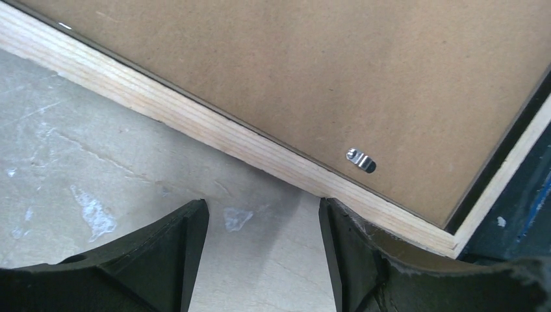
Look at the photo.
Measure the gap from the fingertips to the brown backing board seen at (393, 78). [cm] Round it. 10 centimetres from the fingertips.
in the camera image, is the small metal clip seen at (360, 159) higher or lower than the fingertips The small metal clip seen at (360, 159) is higher in the camera image.
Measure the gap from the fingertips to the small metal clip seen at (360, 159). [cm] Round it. 6 centimetres from the fingertips.
